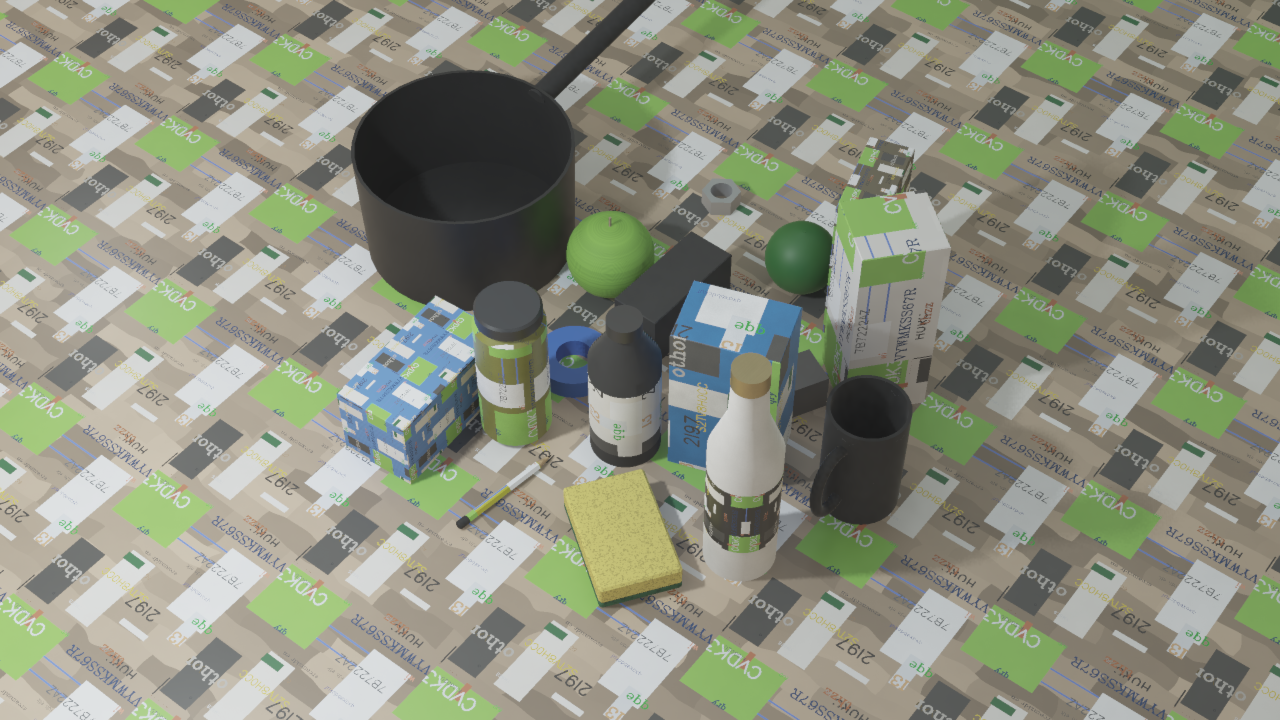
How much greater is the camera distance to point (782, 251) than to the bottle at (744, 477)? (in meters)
Approximately 0.27 meters
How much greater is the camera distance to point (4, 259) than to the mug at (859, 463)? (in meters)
Approximately 0.26 meters
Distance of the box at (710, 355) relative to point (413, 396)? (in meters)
Approximately 0.25 meters
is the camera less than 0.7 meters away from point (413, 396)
No
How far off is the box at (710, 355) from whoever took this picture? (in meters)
Approximately 1.52 meters
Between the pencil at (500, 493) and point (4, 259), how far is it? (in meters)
Approximately 0.55 meters
